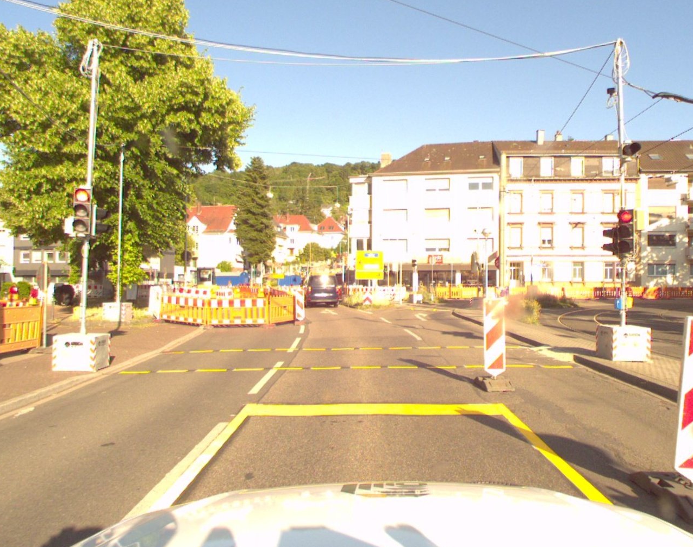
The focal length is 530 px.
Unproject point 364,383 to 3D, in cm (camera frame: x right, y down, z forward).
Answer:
(29, 161, 776)

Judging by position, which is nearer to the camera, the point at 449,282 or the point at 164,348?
the point at 164,348

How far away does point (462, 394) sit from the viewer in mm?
6963

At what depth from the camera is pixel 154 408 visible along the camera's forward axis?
664 cm

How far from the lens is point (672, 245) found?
159 feet

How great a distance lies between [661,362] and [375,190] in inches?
1783

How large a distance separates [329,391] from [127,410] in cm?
252

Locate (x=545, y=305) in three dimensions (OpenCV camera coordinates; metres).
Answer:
(11.91, 1.88, 30.55)

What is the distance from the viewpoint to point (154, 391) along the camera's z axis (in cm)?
778

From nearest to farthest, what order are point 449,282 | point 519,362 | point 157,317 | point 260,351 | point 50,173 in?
point 519,362 < point 260,351 < point 50,173 < point 157,317 < point 449,282

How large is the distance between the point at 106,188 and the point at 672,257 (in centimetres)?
4892

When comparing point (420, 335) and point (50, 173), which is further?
point (50, 173)

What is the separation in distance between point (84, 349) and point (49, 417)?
344 centimetres

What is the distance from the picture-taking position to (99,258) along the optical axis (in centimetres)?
3372

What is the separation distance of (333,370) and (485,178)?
45305mm

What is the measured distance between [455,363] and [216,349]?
5.86 m

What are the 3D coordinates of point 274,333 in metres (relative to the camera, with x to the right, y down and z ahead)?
(-2.13, 1.82, 16.21)

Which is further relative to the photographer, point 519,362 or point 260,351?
point 260,351

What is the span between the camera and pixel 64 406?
697cm

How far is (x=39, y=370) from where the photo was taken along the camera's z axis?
9784 mm

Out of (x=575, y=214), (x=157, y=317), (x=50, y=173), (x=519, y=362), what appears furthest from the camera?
(x=575, y=214)

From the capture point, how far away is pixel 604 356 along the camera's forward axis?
9.73 metres

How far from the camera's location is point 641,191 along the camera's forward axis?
160 feet
